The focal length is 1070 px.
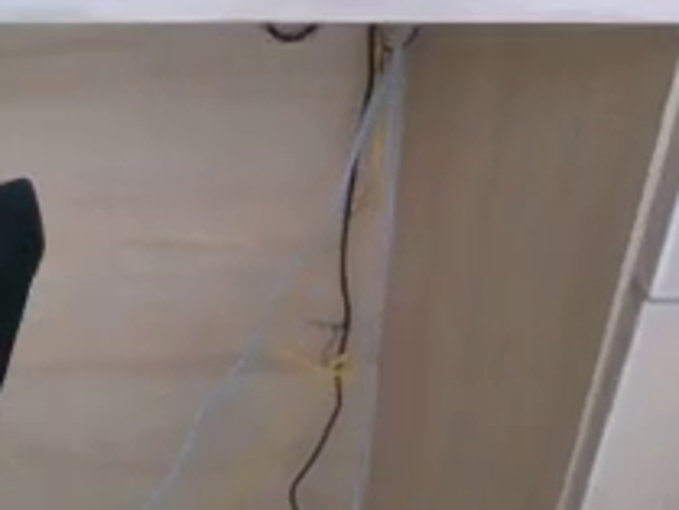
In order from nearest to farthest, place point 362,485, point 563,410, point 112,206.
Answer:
point 563,410 → point 112,206 → point 362,485

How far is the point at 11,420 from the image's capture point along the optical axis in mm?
1100

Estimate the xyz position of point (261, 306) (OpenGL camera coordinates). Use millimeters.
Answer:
(-75, -52, -1032)

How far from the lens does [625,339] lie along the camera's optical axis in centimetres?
48.0

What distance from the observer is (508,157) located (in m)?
0.613

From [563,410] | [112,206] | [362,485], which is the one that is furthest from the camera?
[362,485]

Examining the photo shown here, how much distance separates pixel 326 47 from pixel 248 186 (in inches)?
5.98

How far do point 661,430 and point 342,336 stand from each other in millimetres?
567

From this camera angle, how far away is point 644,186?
0.438 meters

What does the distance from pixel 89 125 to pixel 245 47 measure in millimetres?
149

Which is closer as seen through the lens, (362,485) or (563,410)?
(563,410)

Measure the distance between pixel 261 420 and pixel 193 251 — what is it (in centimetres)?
23.4

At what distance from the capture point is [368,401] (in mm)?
1103

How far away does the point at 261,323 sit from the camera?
1044 millimetres

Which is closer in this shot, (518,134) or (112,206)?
(518,134)

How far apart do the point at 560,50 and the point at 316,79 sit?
38.4cm

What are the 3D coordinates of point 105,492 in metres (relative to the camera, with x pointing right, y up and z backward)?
(-0.257, -0.262, -1.177)

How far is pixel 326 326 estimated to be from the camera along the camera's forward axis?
1.051m

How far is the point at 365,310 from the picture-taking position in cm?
102.3

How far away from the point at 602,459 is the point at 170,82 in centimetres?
50.3

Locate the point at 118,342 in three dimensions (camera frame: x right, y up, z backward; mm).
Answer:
(-216, -87, -1048)

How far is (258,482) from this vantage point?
1.188 meters
